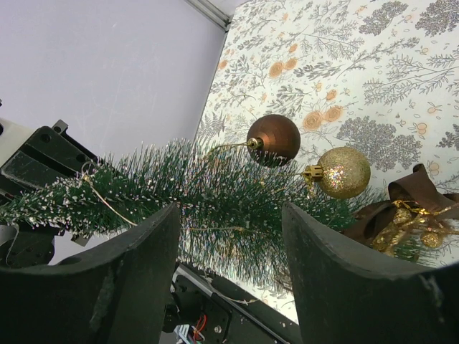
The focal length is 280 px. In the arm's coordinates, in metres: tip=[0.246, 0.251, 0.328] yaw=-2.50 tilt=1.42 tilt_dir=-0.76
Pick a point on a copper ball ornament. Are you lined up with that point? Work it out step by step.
Copper ball ornament: at (276, 132)
Where the gripper would land, going straight down: (421, 268)
Offset right in the picture ~ -0.011 m
Offset up in the picture ~ 0.086 m
Picture right, in the arm's axes = (cos(yaw), sin(yaw)) = (cos(-2.50), sin(-2.50)) = (-0.801, -0.598)
Picture up, in the arm's axes = (-sin(yaw), cos(yaw)) = (0.598, -0.801)
Move = offset right * picture right + offset up * picture up = -0.011 * (-0.801, -0.598) + 0.086 * (0.598, -0.801) = (0.060, -0.062) m
New position = tip + move = (0.246, 0.251) + (0.060, -0.062) = (0.306, 0.189) m
Length of the move = sqrt(0.060**2 + (-0.062)**2) = 0.086 m
Lined up (within 0.02 m)? 0.086 >= 0.02, so no
